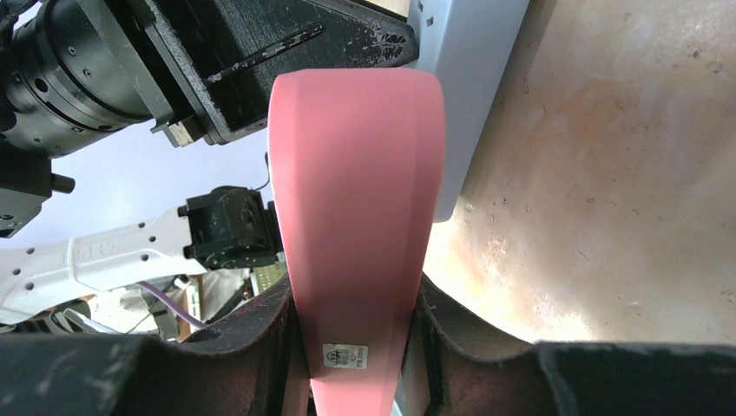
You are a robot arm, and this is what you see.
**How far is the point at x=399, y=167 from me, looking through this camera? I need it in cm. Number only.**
6.9

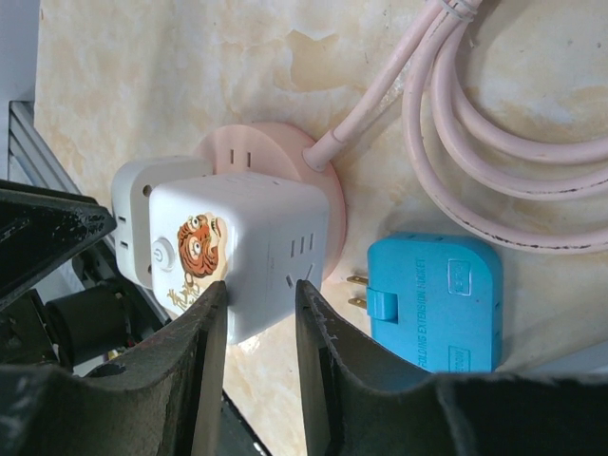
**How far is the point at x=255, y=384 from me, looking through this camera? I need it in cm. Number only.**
29.3

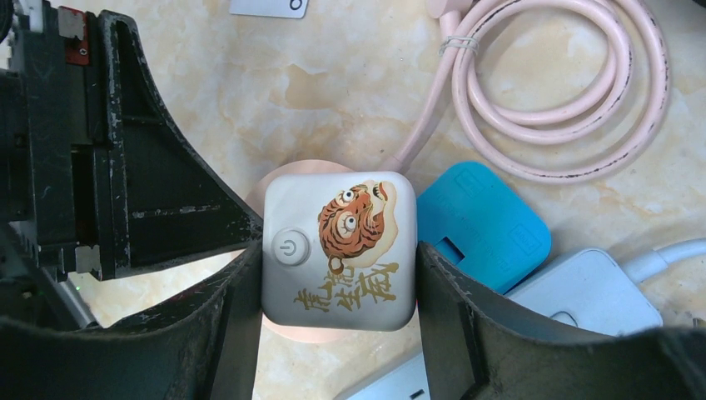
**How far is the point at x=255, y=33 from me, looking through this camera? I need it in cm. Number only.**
25.4

